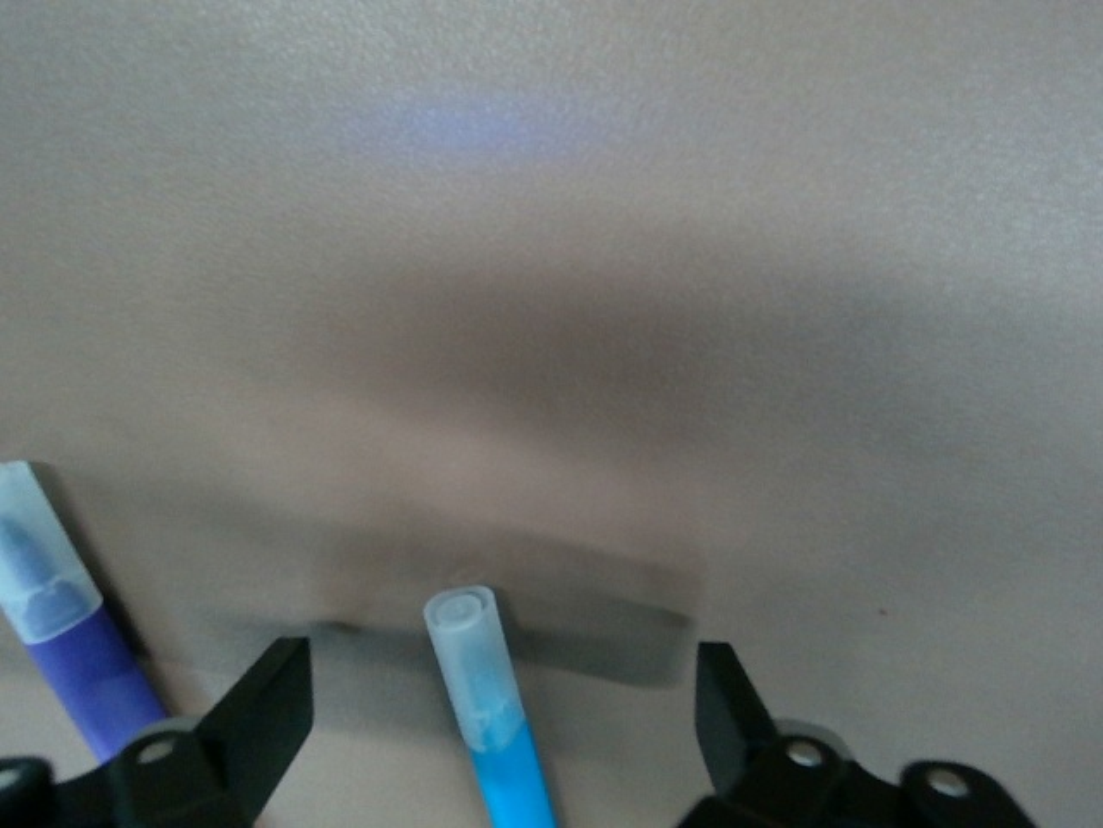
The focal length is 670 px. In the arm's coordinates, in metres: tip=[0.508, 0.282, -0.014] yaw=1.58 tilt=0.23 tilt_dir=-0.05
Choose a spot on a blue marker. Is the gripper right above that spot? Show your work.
Blue marker: at (461, 616)
Going straight down, the gripper lands at: (511, 659)
Offset right in the picture ≈ -0.009 m
Offset up in the picture ≈ 0.022 m
Picture right, in the arm's axes = (cos(yaw), sin(yaw)) = (cos(1.58), sin(1.58)) = (-0.009, 1.000)
Picture up, in the arm's axes = (-sin(yaw), cos(yaw)) = (-1.000, -0.009)
Move = offset right × picture right + offset up × picture up = -0.009 × (-0.009, 1.000) + 0.022 × (-1.000, -0.009) = (-0.022, -0.009) m
Target = tip + move = (0.508, 0.282) + (-0.022, -0.009) = (0.486, 0.273) m
Length of the move = √((-0.022)² + (-0.009)²) = 0.024 m
Lined up (within 0.02 m)? 0.024 ≥ 0.02, so no
